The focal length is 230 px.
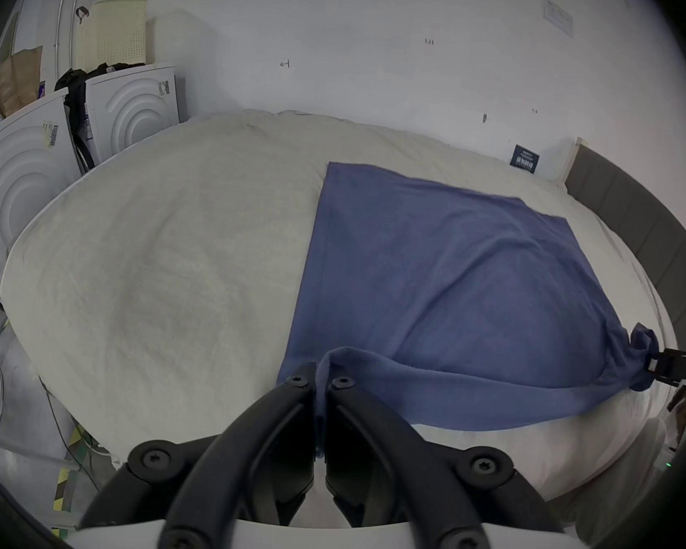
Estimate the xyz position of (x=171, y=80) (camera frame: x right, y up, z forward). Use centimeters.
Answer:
(-84.7, 97.3, 67.3)

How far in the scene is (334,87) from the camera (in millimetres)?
845

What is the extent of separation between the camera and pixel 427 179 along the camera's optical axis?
456 mm

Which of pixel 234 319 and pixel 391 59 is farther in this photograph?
pixel 391 59

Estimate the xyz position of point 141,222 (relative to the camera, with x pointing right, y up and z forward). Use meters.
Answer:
(-0.296, 0.074, 0.254)

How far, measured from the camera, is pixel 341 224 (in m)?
0.296

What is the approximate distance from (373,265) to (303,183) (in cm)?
20.1

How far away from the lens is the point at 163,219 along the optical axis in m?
0.264

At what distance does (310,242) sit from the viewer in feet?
0.878

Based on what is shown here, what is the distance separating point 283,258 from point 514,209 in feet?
1.581

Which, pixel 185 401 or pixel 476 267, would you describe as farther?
pixel 476 267

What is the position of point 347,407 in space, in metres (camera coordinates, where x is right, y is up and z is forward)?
(0.002, -0.047, 0.074)

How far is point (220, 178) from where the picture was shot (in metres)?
0.352

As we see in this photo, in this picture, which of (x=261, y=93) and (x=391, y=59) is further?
(x=261, y=93)

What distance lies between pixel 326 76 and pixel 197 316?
1.128 meters

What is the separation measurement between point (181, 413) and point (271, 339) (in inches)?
3.83

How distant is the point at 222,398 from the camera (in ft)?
0.475

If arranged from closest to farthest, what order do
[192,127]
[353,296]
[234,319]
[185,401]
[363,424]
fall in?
[363,424]
[185,401]
[234,319]
[353,296]
[192,127]

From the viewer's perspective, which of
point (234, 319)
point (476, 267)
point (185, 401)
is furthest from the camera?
point (476, 267)

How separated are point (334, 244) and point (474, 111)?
110.6cm

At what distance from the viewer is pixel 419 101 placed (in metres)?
0.839

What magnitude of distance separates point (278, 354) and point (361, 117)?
1108 mm

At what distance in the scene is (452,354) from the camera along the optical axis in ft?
0.649
